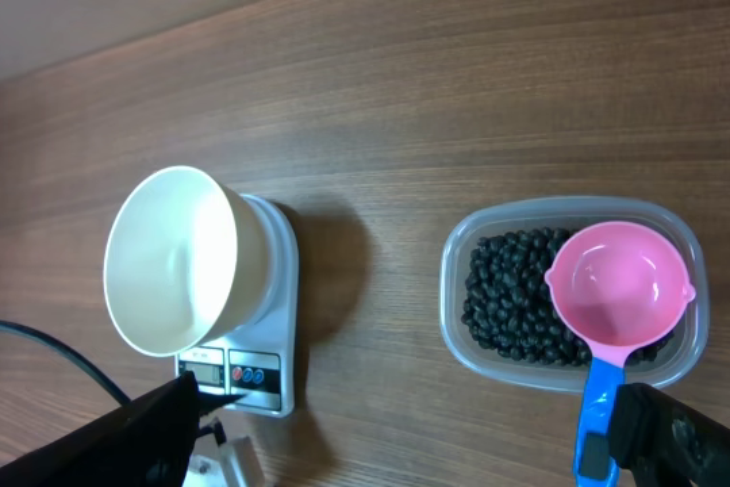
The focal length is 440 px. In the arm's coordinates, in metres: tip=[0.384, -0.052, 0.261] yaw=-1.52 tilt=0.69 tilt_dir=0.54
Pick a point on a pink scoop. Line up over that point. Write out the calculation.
Pink scoop: at (615, 276)
Spot straight below the gripper: (530, 345)
Gap right in the picture ≈ 0.054 m
Gap up in the picture ≈ 0.044 m
Picture right, in the arm's axes = (cos(yaw), sin(yaw)) = (cos(-1.52), sin(-1.52)) = (0.051, -0.999)
Picture up, in the arm's axes = (-sin(yaw), cos(yaw)) = (0.999, 0.051)
Move = gap right × picture right + gap up × picture up = 0.054 × (0.051, -0.999) + 0.044 × (0.999, 0.051) = (0.047, -0.052) m
New position = tip + move = (0.384, -0.052) + (0.047, -0.052) = (0.431, -0.104) m
Distance to move = √(0.047² + (-0.052)²) = 0.070 m
Already lined up (within 0.02 m)? 0.070 ≥ 0.02, so no
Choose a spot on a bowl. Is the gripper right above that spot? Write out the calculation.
Bowl: at (568, 211)
Spot straight below the gripper: (530, 345)
Gap right in the picture ≈ 0.028 m
Gap up in the picture ≈ 0.087 m
Picture right, in the arm's axes = (cos(yaw), sin(yaw)) = (cos(-1.52), sin(-1.52)) = (0.051, -0.999)
Picture up, in the arm's axes = (-sin(yaw), cos(yaw)) = (0.999, 0.051)
Move = gap right × picture right + gap up × picture up = 0.028 × (0.051, -0.999) + 0.087 × (0.999, 0.051) = (0.088, -0.024) m
New position = tip + move = (0.384, -0.052) + (0.088, -0.024) = (0.472, -0.076) m
Distance to move = √(0.088² + (-0.024)²) = 0.091 m
Lined up (within 0.02 m)? 0.091 ≥ 0.02, so no
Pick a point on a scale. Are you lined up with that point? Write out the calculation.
Scale: at (241, 364)
Spot straight below the gripper: (530, 345)
Gap right in the picture ≈ -0.287 m
Gap up in the picture ≈ -0.030 m
Picture right, in the arm's axes = (cos(yaw), sin(yaw)) = (cos(-1.52), sin(-1.52)) = (0.051, -0.999)
Picture up, in the arm's axes = (-sin(yaw), cos(yaw)) = (0.999, 0.051)
Move = gap right × picture right + gap up × picture up = -0.287 × (0.051, -0.999) + (-0.030) × (0.999, 0.051) = (-0.045, 0.285) m
New position = tip + move = (0.384, -0.052) + (-0.045, 0.285) = (0.339, 0.233) m
Distance to move = √((-0.045)² + 0.285²) = 0.289 m
Lined up (within 0.02 m)? 0.289 ≥ 0.02, so no
